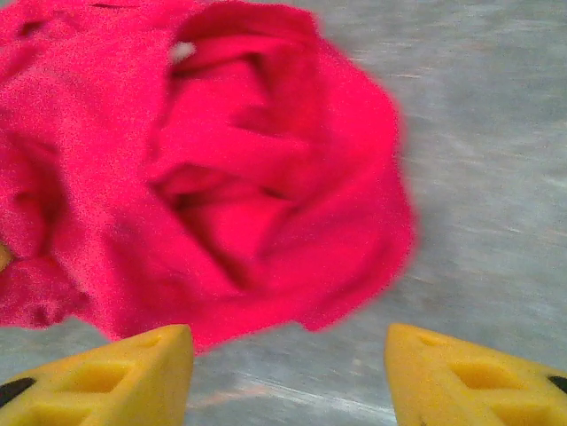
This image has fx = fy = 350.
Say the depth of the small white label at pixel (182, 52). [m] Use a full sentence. The distance between the lens and the small white label at pixel (182, 52) is 0.194 metres.
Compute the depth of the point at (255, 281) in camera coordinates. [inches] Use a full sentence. The camera sees the point at (255, 281) at a depth of 7.4 inches.
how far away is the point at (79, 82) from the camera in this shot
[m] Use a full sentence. Along the camera's viewing axis, the point at (79, 82) is 0.187 metres out.
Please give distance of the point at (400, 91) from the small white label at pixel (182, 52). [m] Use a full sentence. The 3D distance between the point at (400, 91) and the small white label at pixel (182, 52) comes to 0.129 metres.
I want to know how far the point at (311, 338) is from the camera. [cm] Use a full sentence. The point at (311, 338) sits 22.0 centimetres from the camera.
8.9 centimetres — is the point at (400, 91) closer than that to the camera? No.
